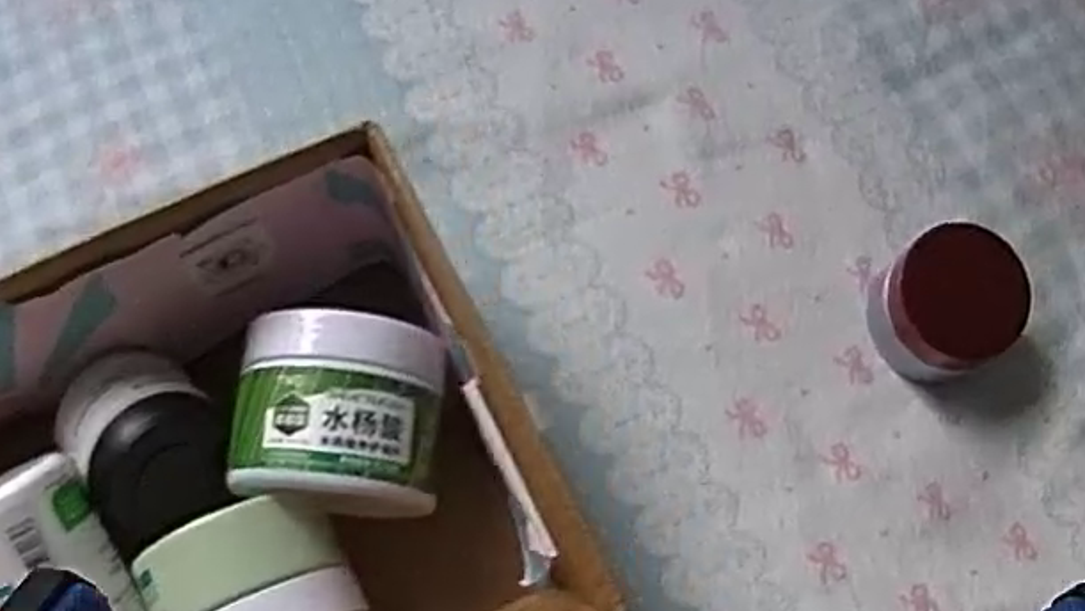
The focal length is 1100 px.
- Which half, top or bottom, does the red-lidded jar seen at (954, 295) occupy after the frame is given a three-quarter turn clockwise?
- top
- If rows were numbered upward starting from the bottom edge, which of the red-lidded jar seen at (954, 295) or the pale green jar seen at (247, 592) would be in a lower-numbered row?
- the pale green jar
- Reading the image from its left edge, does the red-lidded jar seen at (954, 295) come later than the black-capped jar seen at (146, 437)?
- yes
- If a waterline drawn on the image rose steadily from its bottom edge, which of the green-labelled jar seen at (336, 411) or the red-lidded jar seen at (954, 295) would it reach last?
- the red-lidded jar
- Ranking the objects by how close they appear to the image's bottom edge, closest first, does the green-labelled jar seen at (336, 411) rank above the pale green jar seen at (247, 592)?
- no
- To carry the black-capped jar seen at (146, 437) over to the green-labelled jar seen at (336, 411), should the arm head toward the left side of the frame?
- no
